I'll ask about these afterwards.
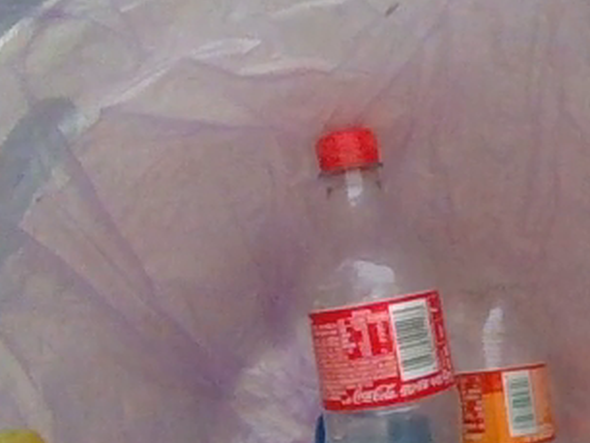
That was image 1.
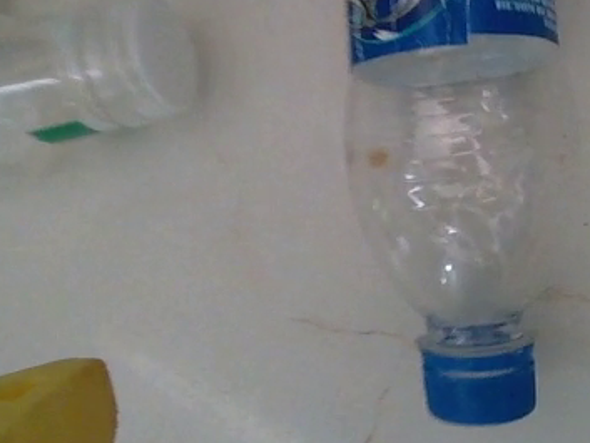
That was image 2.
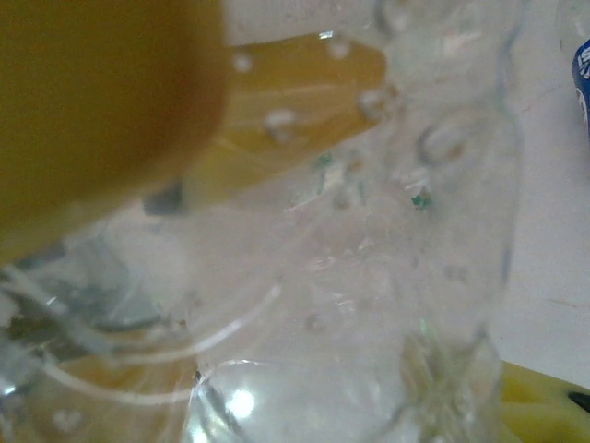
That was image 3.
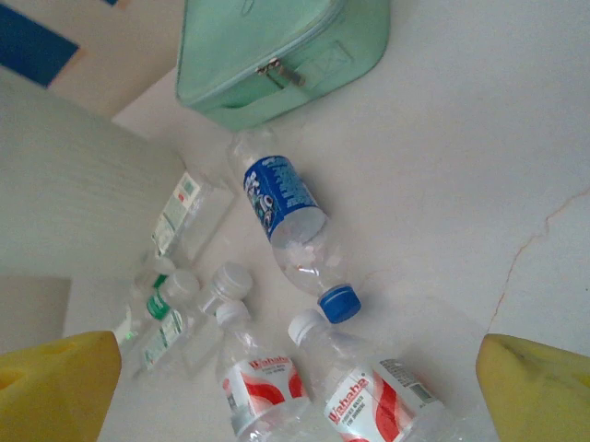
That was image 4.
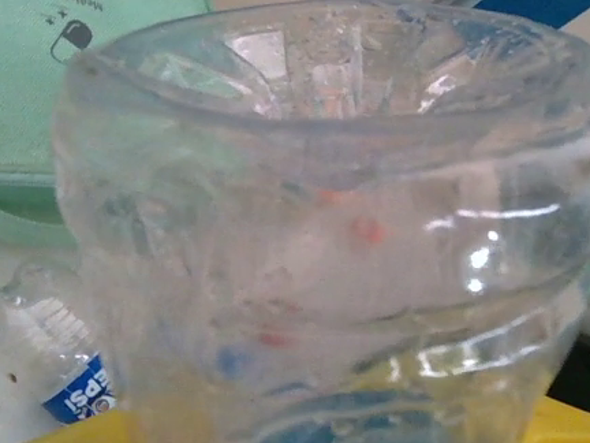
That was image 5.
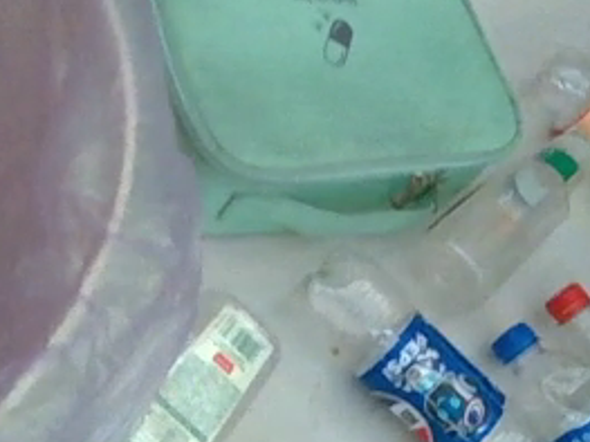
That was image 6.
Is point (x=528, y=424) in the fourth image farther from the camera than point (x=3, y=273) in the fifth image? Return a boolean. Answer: false
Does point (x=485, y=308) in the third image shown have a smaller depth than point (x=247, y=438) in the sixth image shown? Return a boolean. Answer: true
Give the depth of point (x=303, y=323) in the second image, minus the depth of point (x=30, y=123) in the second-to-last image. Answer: -7.8 centimetres
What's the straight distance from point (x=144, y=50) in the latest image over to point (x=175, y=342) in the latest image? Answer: 8.5 centimetres
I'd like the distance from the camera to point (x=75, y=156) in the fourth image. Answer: 38.4 centimetres
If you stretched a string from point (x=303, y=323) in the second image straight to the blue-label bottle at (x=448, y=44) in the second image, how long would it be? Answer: 11.2 centimetres
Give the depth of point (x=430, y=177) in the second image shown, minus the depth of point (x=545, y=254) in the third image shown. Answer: -5.0 centimetres
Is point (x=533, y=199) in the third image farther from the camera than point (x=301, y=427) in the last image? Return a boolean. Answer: false
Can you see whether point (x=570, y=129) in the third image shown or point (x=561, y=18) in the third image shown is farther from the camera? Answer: point (x=561, y=18) in the third image shown
